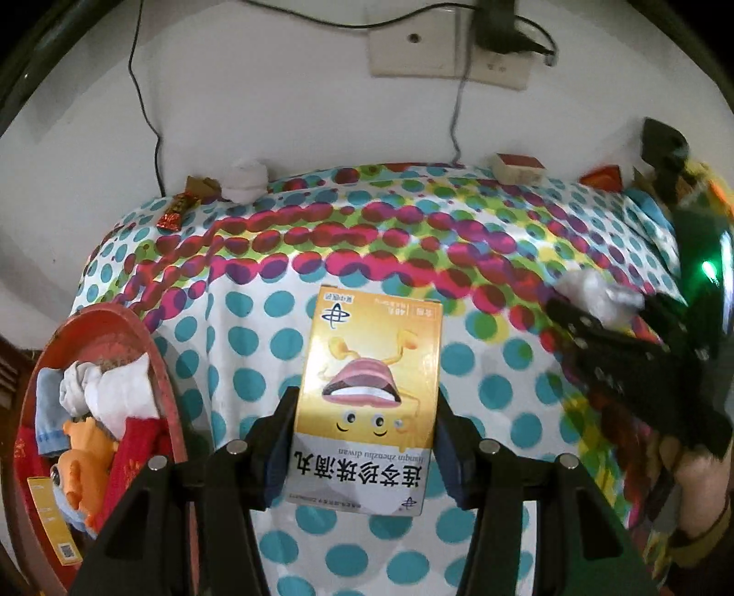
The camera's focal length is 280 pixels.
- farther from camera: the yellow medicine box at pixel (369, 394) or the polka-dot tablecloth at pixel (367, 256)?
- I'd go with the polka-dot tablecloth.
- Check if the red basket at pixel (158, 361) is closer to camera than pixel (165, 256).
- yes
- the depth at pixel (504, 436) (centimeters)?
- 15.2 centimeters or so.
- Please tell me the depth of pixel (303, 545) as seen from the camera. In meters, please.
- Estimated at 0.125 meters.
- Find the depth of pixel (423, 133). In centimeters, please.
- Somewhere near 27.0 centimeters.
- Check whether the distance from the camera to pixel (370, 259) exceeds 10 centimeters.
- yes
